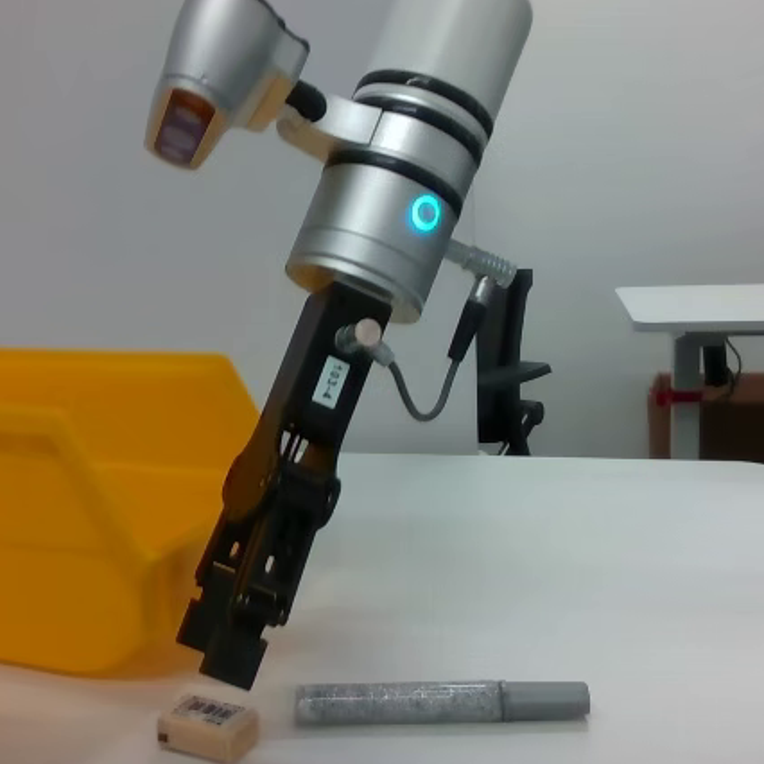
Work out how far the eraser is from the camera's viewpoint. In cm, please. Roughly is fine. Write numbers in words.

forty centimetres

How wide does the hand have to open to take the eraser? In cm, please. Roughly is fine. Write numbers in words.

two centimetres

How long is the eraser please? In cm, please. Roughly is fine. Write numbers in words.

four centimetres

